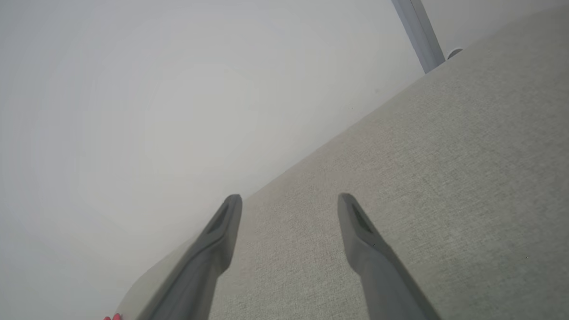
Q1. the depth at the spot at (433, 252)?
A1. Maybe 18.2 centimetres.

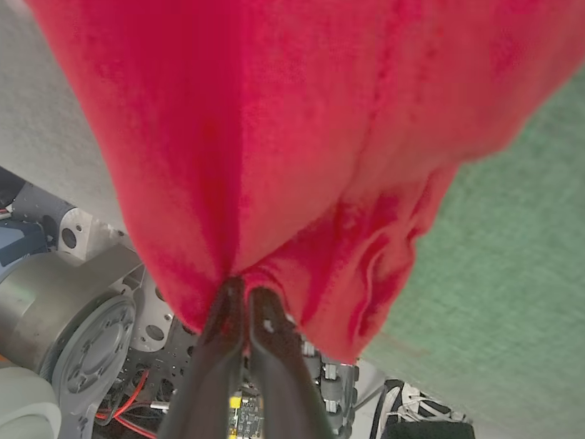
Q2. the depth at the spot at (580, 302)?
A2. Maybe 10.1 centimetres.

